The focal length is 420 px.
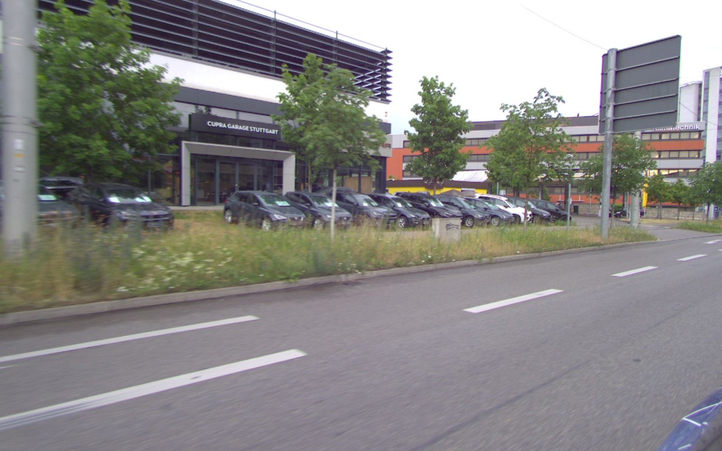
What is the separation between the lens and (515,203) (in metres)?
28.3

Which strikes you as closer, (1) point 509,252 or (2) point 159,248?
(2) point 159,248

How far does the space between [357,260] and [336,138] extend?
111 inches

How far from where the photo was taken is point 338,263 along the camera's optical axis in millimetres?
9273

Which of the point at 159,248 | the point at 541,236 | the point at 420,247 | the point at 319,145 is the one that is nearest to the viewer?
the point at 159,248

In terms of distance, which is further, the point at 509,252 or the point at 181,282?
the point at 509,252

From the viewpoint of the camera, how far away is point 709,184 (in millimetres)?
36418

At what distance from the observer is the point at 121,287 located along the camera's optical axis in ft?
20.5

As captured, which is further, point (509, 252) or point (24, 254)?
point (509, 252)

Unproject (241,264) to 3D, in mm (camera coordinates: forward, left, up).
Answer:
(8308, 2368, -737)

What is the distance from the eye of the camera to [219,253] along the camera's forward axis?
858 cm

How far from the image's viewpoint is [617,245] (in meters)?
18.5

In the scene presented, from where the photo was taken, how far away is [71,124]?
45.0 ft

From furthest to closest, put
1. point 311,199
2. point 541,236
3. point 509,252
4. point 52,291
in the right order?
point 311,199
point 541,236
point 509,252
point 52,291

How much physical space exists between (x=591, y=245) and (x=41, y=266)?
17.9 meters

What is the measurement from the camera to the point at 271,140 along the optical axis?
1138 inches

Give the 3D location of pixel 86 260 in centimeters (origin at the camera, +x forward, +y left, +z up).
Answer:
(647, 423, -52)

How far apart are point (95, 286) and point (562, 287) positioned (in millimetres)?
8379

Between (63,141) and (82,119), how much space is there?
0.92 metres

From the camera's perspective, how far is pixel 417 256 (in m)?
10.7

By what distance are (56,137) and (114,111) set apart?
3.18 metres

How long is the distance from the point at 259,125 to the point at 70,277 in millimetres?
22416

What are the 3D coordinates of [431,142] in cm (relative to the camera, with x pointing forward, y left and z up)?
(2921, -497, 558)
